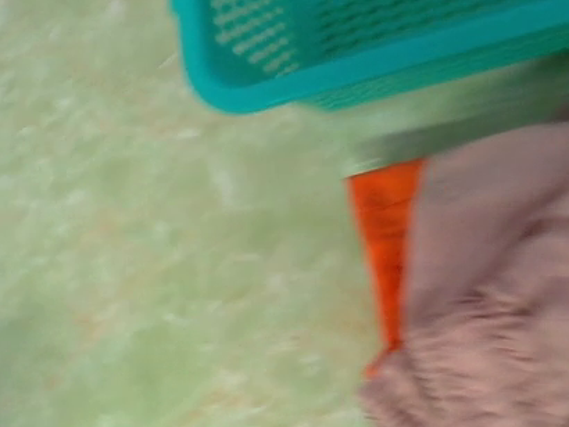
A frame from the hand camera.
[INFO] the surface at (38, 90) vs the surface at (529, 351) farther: the surface at (38, 90)
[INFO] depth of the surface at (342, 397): 32 cm
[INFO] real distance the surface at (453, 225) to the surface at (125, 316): 25 cm
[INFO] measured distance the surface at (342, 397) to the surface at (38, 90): 34 cm
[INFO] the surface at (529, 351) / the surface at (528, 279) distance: 2 cm
